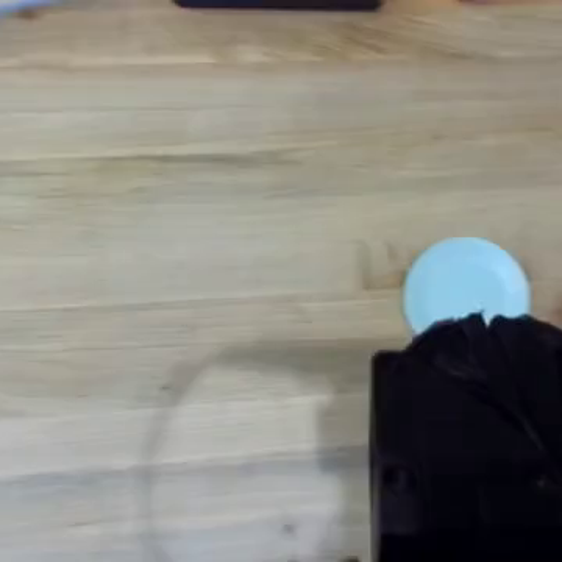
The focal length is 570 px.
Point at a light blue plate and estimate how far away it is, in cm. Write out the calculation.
Location: (467, 284)
Opposite edges: (402, 291), (524, 270)
Span in the image = √((524 − 402)² + (291 − 270)²) = 124 px
Real span ≈ 11.5 cm
Depth = focal length × real span ÷ span in the image = 570 × 11.5 ÷ 124 = 52.9 cm
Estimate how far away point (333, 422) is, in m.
0.50
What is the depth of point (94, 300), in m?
0.50
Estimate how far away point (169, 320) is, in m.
0.50
